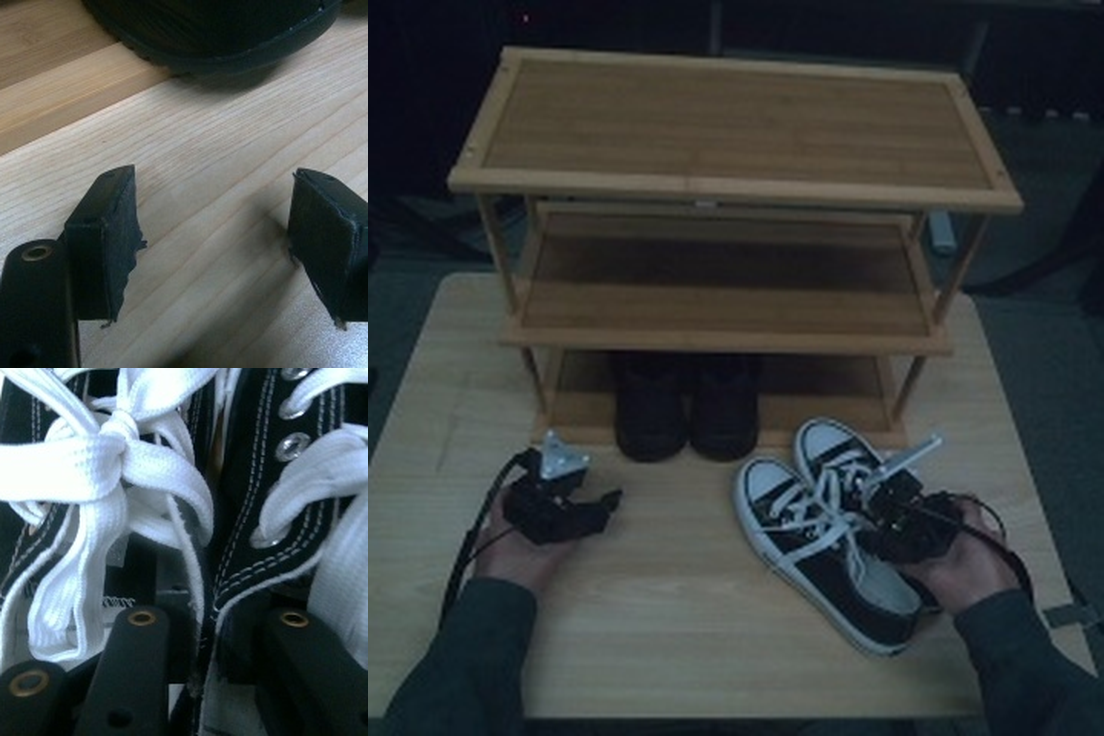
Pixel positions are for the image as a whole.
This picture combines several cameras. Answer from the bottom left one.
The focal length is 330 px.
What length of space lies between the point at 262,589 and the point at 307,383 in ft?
0.253

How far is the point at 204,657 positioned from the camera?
0.085 metres

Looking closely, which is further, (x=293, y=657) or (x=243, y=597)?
(x=243, y=597)

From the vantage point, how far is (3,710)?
4.9 centimetres

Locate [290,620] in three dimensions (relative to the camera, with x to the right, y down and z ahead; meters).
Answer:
(0.023, 0.015, 0.074)

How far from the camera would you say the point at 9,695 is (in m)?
0.052

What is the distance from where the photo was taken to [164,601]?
0.270ft

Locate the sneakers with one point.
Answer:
(209, 544)

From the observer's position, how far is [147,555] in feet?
0.304

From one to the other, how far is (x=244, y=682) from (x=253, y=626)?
0.046 feet

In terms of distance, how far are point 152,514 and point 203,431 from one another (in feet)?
0.119

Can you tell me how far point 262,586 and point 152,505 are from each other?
35 millimetres

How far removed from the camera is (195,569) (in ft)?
0.284

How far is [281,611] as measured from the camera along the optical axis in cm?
7.6

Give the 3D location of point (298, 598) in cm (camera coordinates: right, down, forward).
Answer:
(2.8, 1.1, 8.3)

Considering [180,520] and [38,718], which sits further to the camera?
[180,520]

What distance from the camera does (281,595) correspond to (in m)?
0.082

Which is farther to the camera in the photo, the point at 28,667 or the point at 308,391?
the point at 308,391
